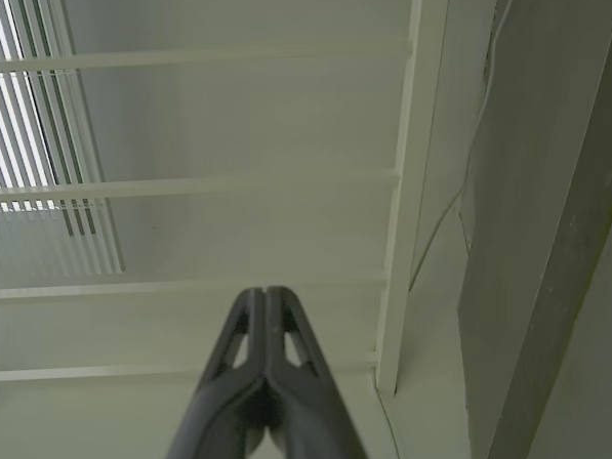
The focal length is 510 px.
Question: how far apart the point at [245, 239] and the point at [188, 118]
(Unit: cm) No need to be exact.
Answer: 28 cm

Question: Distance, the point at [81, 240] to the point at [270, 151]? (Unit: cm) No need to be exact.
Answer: 44 cm

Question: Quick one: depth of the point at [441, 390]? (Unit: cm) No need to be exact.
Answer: 103 cm

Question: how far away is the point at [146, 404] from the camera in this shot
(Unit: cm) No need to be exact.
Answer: 98 cm

